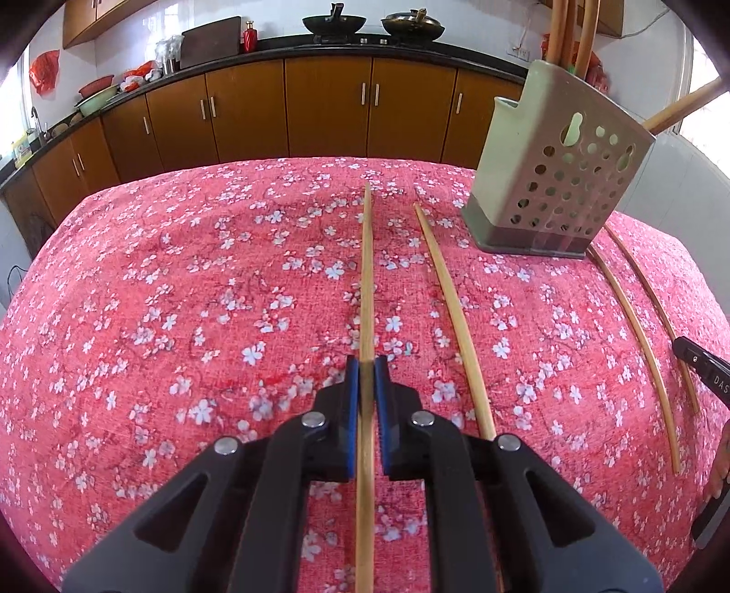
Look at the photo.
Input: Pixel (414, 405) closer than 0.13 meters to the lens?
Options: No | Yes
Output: Yes
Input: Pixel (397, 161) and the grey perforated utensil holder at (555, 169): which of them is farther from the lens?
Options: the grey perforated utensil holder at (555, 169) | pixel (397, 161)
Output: pixel (397, 161)
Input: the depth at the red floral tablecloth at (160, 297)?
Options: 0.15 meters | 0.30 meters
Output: 0.15 meters
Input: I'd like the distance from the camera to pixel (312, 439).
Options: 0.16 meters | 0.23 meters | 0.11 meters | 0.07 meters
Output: 0.07 meters
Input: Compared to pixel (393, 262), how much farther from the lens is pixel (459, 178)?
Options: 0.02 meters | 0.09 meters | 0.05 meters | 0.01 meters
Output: 0.09 meters
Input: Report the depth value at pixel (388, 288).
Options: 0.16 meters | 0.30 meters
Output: 0.16 meters
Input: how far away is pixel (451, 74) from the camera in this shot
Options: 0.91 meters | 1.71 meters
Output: 0.91 meters
